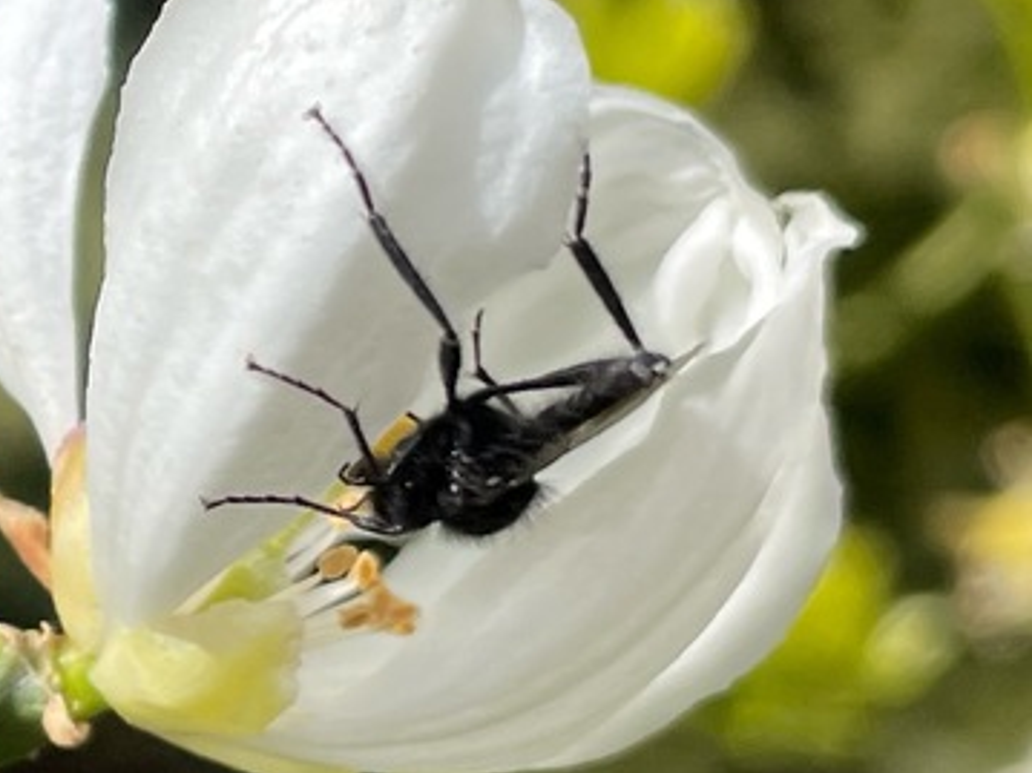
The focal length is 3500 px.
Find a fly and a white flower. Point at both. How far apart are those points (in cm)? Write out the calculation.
Fly: pixel (484, 418), depth ≈ 10.1 cm
White flower: pixel (340, 323), depth ≈ 8.9 cm
Gap in the image plane ≈ 0.5 cm
Depth gap = 10.1 - 8.9 = 1.2 cm
Distance = √(gap in the image plane² + depth gap²) = √(0.5² + 1.2²) = 1.3 cm
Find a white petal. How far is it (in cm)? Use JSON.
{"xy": [297, 214], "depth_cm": 8.8}
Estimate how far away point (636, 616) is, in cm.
9.2
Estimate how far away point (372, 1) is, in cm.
8.8
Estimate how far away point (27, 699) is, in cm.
8.9
